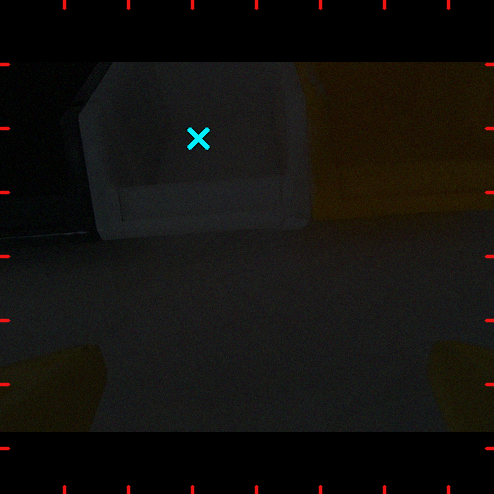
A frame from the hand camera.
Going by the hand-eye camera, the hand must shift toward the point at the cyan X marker up.
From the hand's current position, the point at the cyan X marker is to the left.
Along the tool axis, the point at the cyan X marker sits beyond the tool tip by 236 mm.
